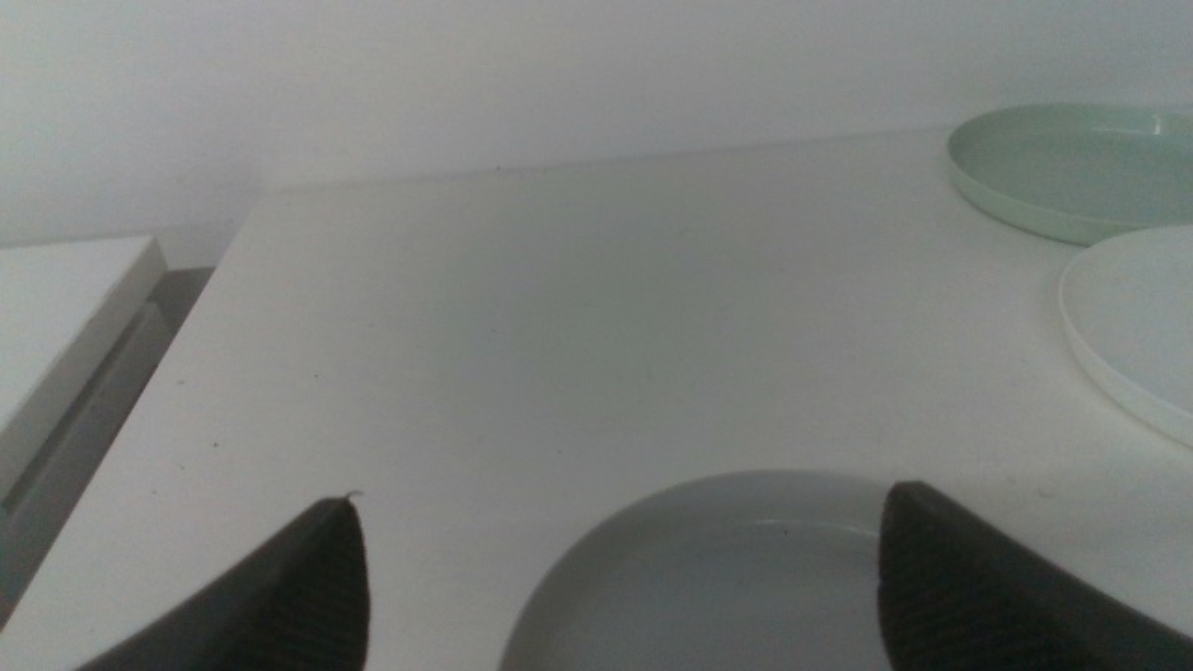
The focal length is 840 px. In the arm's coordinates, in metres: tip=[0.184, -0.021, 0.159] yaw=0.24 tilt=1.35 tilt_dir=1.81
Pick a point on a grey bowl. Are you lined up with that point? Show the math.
Grey bowl: at (746, 578)
Going straight down, the gripper lands: below the picture
Offset right in the picture ≈ 0.041 m
Offset up in the picture ≈ 0.112 m
Picture right, in the arm's axes = (cos(yaw), sin(yaw)) = (cos(0.24), sin(0.24)) = (0.971, 0.238)
Picture up, in the arm's axes = (-sin(yaw), cos(yaw)) = (-0.238, 0.971)
Move = offset right · picture right + offset up · picture up = 0.041 · (0.971, 0.238) + 0.112 · (-0.238, 0.971) = (0.013, 0.119) m
Target = tip + move = (0.184, -0.021) + (0.013, 0.119) = (0.197, 0.098) m
Length of the move = √(0.013² + 0.119²) = 0.120 m
Lined up (within 0.02 m)? 0.120 ≥ 0.02, so no
